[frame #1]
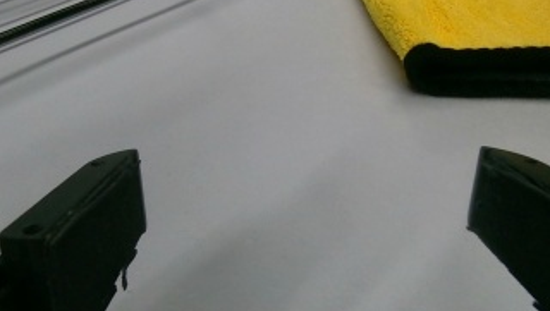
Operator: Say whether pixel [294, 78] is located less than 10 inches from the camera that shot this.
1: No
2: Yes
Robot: 2: Yes
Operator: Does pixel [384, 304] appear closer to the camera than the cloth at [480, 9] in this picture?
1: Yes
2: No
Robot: 1: Yes
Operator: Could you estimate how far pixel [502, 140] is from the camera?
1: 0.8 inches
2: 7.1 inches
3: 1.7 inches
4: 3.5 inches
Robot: 2: 7.1 inches
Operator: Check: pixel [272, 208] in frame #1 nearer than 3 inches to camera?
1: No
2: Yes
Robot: 1: No
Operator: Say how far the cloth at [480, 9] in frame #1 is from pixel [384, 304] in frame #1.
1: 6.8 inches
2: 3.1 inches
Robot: 1: 6.8 inches
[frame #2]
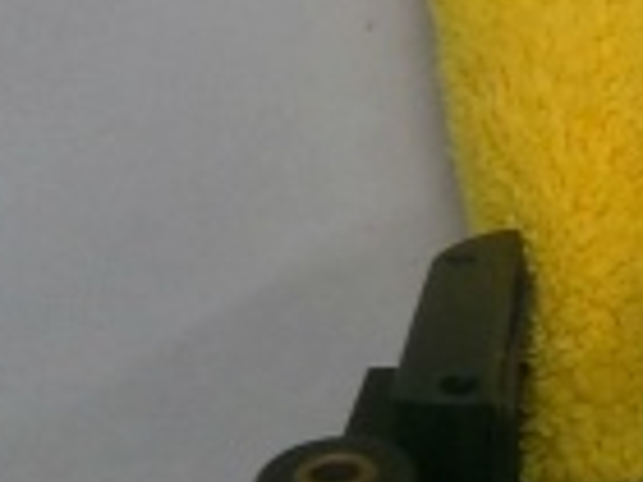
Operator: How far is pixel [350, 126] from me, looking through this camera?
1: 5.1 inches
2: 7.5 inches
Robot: 1: 5.1 inches
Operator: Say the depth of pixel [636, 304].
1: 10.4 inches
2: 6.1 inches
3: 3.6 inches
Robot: 3: 3.6 inches
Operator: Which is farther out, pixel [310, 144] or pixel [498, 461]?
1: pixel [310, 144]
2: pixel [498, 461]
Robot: 1: pixel [310, 144]
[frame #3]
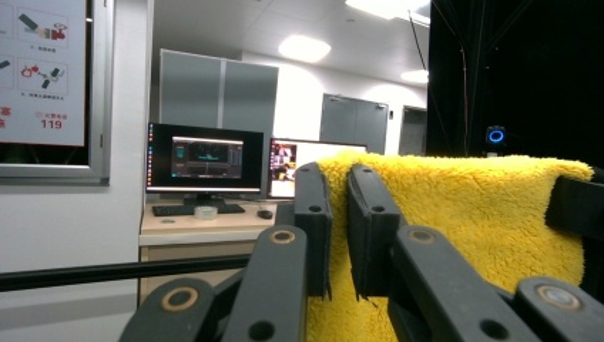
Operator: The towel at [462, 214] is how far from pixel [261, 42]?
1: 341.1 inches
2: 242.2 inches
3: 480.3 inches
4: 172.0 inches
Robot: 4: 172.0 inches
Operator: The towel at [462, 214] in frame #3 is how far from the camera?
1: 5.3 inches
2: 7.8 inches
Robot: 1: 5.3 inches
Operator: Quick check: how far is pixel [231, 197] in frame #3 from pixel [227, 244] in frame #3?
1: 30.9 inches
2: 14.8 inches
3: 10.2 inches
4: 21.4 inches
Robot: 4: 21.4 inches
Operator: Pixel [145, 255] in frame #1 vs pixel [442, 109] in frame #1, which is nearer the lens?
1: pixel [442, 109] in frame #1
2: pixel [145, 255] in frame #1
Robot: 2: pixel [145, 255] in frame #1
